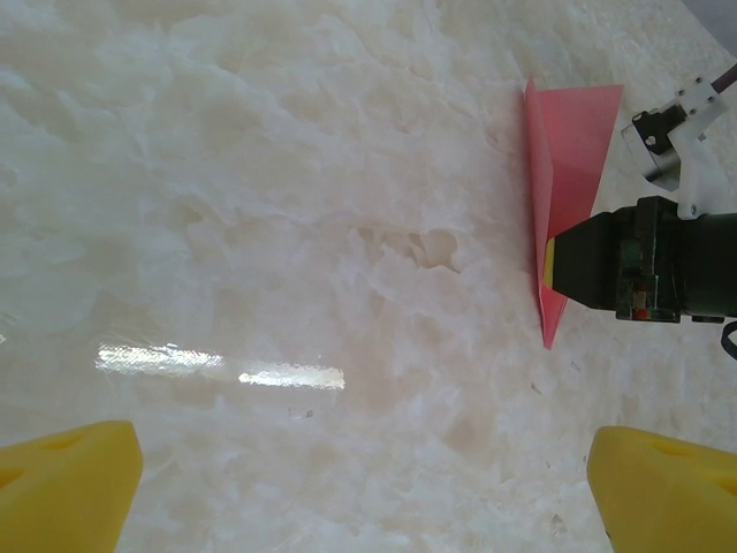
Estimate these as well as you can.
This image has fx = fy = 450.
extra camera distance the paper plane at (570, 127) compared to the surface at (166, 75): 11.8 centimeters
depth of the surface at (678, 219): 23.0 centimeters
the surface at (454, 148) camera depth: 30.6 centimeters
the surface at (524, 209) distance from viewpoint: 34.0 centimeters
estimated depth of the surface at (542, 38): 38.6 centimeters
lens-to-surface at (372, 377) distance: 24.7 centimeters
3D distance between the surface at (454, 148) and the paper plane at (570, 127): 9.2 centimeters
camera depth of the surface at (70, 293): 17.5 centimeters
